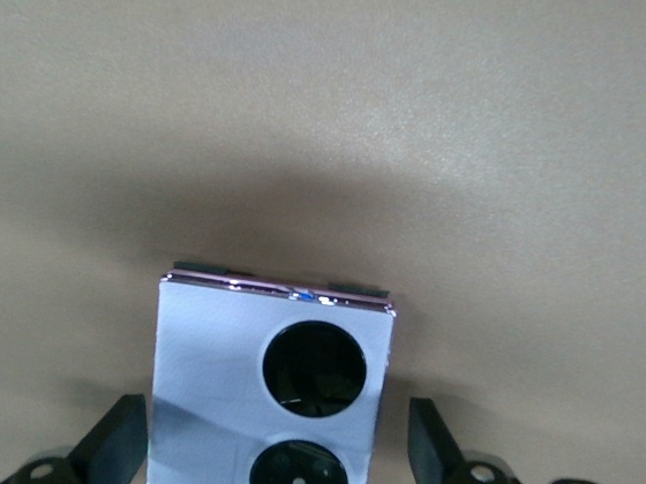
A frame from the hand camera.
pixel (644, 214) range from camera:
0.14m
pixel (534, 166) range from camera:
0.14m
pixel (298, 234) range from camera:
0.15m
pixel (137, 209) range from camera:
0.15m
